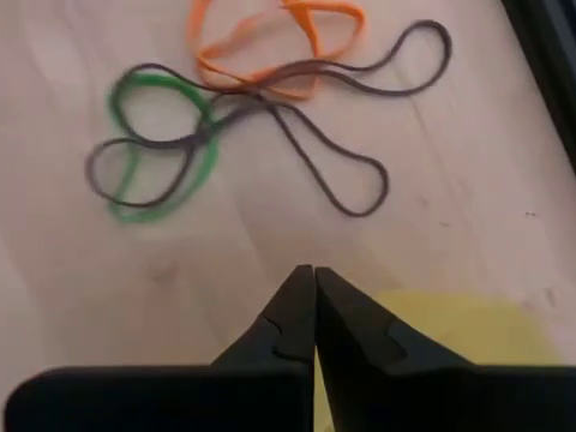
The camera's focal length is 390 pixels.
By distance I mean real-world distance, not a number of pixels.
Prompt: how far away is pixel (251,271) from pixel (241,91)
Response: approx. 7.9 centimeters

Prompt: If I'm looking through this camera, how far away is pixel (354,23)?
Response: approx. 17.9 centimeters

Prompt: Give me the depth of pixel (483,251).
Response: approx. 18.9 centimeters

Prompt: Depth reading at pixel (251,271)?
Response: approx. 17.4 centimeters

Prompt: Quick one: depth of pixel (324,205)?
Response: approx. 17.9 centimeters

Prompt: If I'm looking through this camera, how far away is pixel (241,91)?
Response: approx. 17.1 centimeters

